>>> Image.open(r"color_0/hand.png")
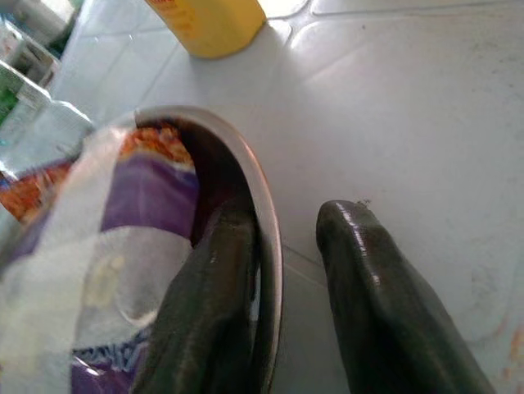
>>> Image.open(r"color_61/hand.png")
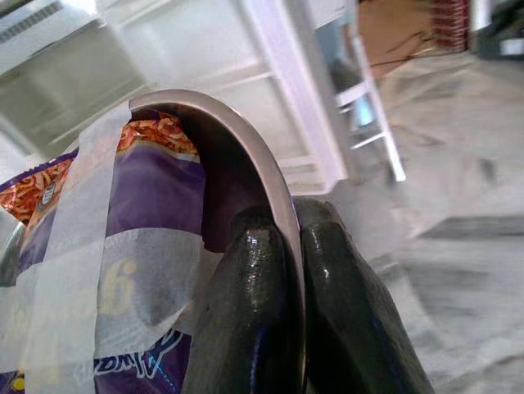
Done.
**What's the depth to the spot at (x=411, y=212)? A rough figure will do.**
104cm

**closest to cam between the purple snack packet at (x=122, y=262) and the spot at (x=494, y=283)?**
the purple snack packet at (x=122, y=262)

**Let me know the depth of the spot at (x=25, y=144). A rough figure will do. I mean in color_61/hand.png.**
89cm

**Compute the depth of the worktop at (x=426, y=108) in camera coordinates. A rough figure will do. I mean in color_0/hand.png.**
11cm

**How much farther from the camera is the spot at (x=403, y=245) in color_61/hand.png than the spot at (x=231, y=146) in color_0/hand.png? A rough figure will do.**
86cm

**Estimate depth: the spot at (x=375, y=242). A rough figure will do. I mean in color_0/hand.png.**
7cm

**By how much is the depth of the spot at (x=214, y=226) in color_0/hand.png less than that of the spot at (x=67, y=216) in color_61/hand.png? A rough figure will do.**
3cm

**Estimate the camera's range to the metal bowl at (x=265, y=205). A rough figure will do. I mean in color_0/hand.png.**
9cm

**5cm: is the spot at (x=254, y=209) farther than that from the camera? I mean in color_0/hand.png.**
yes

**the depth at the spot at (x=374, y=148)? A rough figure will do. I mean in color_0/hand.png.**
11cm

